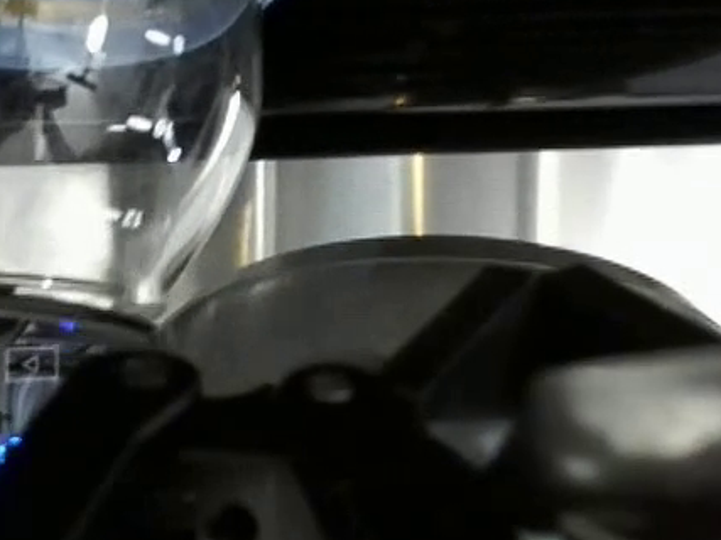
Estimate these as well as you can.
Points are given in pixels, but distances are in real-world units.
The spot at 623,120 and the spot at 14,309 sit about 25.7 centimeters from each other.
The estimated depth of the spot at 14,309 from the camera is 35.6 centimeters.
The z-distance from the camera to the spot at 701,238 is 48.1 centimeters.
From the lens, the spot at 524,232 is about 47.4 centimeters away.
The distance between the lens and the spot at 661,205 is 48.0 centimeters.
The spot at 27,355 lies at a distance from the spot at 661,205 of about 25.1 centimeters.
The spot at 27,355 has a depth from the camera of 47.9 centimeters.
